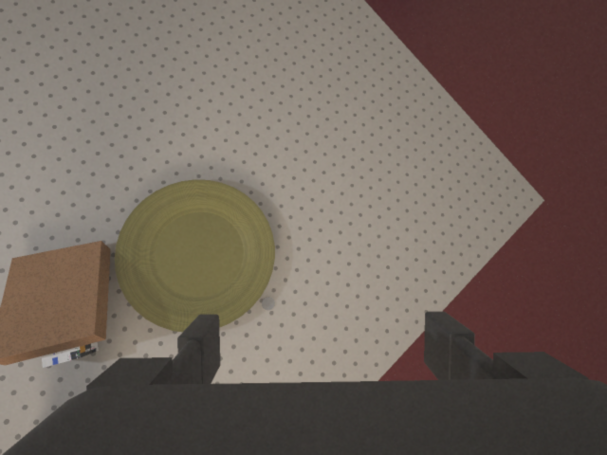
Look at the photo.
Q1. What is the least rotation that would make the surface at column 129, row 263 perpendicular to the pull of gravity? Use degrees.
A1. 18 deg

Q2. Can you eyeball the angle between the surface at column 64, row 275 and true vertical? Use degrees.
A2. 68 deg

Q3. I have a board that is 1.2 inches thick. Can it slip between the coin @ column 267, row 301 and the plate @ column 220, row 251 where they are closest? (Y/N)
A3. N

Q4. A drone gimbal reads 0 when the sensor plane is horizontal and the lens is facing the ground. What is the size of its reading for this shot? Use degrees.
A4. 14 deg

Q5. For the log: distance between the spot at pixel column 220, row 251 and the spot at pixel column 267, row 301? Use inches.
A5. 4.3 inches

